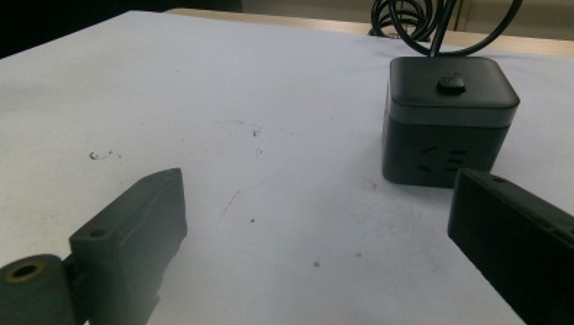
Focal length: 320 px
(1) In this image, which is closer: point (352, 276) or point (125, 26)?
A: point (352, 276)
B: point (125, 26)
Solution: A
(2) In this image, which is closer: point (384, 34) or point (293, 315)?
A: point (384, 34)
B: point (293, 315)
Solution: B
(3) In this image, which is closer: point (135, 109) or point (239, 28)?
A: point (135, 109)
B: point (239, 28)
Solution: A
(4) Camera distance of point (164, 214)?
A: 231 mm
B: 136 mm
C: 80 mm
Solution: C
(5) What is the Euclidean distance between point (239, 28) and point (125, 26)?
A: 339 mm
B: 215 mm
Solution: B
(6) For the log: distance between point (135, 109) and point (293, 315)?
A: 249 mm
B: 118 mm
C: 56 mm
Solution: A
